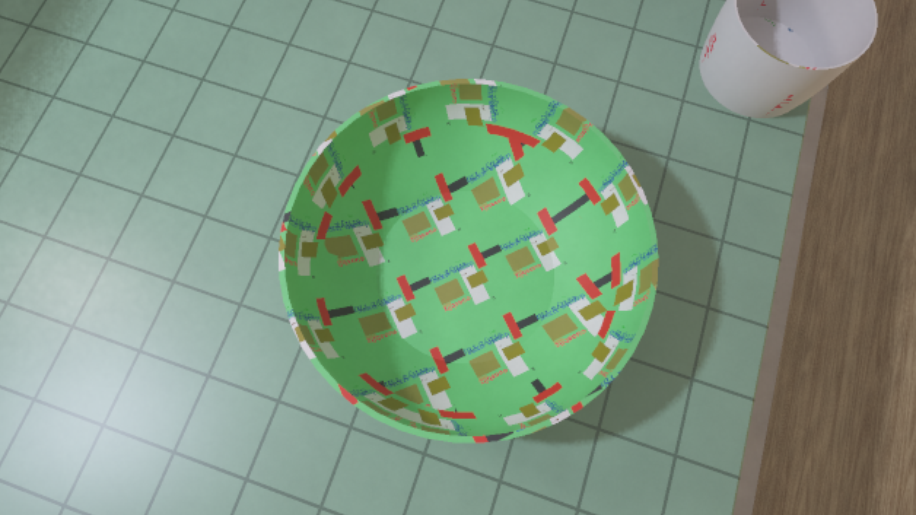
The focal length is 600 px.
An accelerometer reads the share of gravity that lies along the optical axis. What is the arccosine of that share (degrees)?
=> 16 deg.
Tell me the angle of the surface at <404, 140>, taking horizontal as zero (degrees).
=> 55 deg.
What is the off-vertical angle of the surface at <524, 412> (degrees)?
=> 28 deg.
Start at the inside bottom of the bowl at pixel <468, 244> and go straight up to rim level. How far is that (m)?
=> 0.064 meters.
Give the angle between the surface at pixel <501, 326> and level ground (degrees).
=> 0 deg.
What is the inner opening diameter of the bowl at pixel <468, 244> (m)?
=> 0.203 meters.
